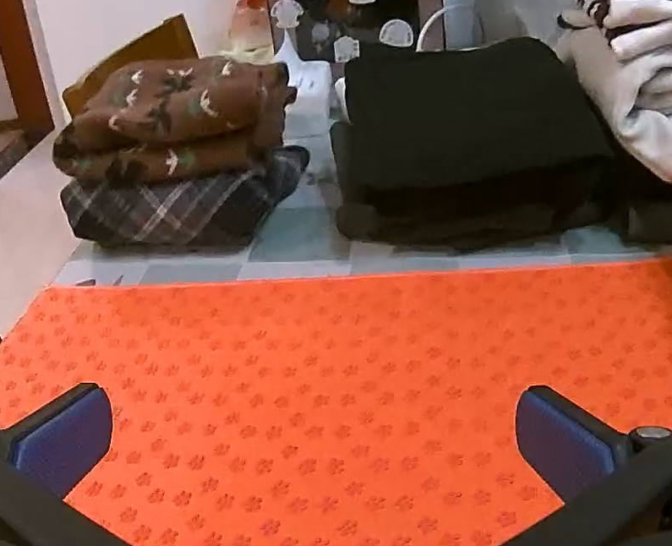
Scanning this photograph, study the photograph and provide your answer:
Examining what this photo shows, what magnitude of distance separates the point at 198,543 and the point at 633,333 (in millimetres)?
340

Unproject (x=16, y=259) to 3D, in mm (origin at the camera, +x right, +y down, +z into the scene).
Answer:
(-1177, -38, 2119)

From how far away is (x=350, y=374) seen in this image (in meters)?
0.447

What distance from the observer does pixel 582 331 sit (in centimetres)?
45.1

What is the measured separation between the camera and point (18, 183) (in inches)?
106.34

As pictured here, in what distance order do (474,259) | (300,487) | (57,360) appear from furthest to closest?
(474,259) → (57,360) → (300,487)

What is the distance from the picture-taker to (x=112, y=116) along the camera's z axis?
0.533 metres

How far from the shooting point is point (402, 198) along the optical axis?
0.506m

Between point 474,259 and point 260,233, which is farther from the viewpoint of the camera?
point 260,233

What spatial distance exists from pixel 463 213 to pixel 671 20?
0.249m

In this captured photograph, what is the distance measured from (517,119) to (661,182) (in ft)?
0.489

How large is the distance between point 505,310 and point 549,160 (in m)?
0.124

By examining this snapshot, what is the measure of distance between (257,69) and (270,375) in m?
0.298

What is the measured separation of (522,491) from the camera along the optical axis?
346mm

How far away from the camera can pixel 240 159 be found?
54.9 centimetres

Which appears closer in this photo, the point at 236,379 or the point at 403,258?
the point at 236,379

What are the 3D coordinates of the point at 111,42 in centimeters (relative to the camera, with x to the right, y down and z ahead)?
(-45.6, -46.5, 116.3)

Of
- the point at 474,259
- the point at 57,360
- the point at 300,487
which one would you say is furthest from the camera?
the point at 474,259

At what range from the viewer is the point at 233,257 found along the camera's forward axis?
58.8 centimetres

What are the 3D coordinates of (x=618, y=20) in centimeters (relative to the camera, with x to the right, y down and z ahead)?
(23.8, -20.8, 46.0)

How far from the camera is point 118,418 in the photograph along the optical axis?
42.4cm

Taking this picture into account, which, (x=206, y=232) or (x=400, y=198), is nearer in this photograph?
(x=400, y=198)

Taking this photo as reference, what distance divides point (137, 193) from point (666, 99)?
483 millimetres
